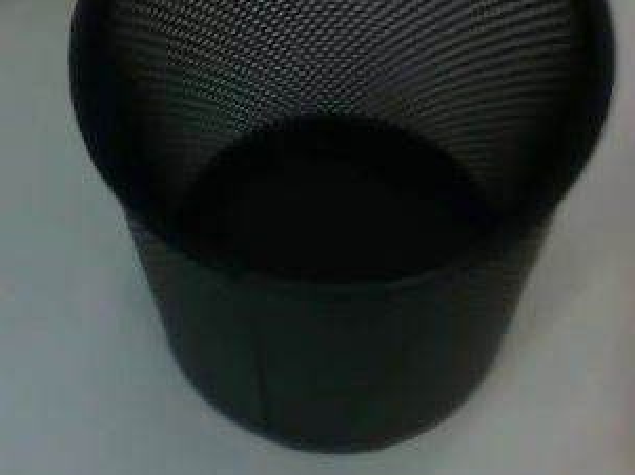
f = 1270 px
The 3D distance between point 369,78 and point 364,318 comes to 9.9 centimetres.
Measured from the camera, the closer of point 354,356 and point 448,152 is point 354,356.
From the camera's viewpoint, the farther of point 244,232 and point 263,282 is point 244,232.
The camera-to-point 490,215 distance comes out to 29.4 centimetres.
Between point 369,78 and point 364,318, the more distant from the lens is point 369,78.
